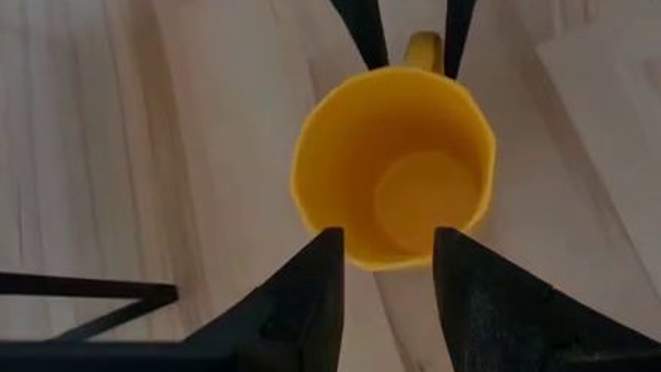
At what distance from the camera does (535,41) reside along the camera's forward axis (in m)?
0.29

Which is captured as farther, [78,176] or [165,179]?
[78,176]

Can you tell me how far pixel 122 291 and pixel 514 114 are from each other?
0.26m

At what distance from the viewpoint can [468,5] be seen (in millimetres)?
205

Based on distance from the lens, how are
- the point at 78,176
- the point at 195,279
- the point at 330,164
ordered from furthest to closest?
the point at 78,176 > the point at 195,279 > the point at 330,164

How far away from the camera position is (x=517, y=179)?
0.905 ft

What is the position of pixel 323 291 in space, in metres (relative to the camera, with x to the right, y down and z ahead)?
(-0.001, 0.016, 0.075)

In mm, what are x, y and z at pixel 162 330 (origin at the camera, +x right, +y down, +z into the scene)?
(-115, 99, 341)

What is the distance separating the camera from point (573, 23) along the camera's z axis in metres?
0.28

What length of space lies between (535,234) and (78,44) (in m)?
0.41

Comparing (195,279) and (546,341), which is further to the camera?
(195,279)

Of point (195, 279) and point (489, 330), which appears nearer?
point (489, 330)

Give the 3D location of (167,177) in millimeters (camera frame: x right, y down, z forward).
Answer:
(-122, -6, 368)

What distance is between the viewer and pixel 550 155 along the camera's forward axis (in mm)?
272

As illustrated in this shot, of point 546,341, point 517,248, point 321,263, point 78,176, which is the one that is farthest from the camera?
point 78,176

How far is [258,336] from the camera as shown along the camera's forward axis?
61 mm

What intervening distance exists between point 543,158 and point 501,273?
0.22 metres

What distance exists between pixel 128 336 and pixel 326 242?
1.003 feet

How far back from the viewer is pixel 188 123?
372 mm

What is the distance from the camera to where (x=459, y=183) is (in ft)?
0.90

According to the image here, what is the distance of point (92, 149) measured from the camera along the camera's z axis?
1.324 feet

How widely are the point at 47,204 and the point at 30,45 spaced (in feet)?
0.54
